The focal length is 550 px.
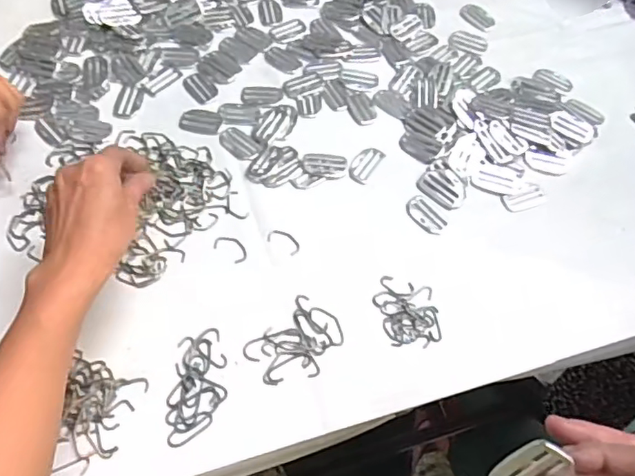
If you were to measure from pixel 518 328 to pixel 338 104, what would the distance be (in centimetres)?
30.9

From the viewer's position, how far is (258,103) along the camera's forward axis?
611 mm

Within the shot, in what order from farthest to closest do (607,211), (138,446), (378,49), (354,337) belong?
1. (378,49)
2. (607,211)
3. (354,337)
4. (138,446)

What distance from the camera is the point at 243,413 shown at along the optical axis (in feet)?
1.484

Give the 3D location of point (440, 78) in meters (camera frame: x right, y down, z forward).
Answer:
(0.145, -0.186, 0.637)

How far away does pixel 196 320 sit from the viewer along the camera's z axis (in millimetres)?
488

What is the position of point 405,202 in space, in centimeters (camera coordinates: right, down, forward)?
(9.0, -3.6, 55.9)

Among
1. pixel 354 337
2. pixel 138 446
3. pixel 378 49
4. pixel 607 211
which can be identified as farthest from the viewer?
pixel 378 49

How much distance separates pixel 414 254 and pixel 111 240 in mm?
278

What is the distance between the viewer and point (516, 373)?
0.476 meters

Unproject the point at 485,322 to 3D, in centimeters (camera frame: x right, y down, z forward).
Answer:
(15.4, 7.7, 50.1)

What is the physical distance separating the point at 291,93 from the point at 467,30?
0.808ft

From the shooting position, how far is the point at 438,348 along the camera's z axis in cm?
48.5

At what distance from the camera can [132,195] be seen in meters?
0.432

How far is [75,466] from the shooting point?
0.425 metres

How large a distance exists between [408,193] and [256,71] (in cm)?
23.2

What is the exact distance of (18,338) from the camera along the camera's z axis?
33.9 cm

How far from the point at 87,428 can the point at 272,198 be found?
10.33 inches

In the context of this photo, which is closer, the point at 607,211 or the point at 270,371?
the point at 270,371

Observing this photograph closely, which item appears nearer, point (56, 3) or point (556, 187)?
point (556, 187)

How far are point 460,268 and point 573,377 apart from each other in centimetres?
54.4

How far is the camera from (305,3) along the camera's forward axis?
69.5 cm
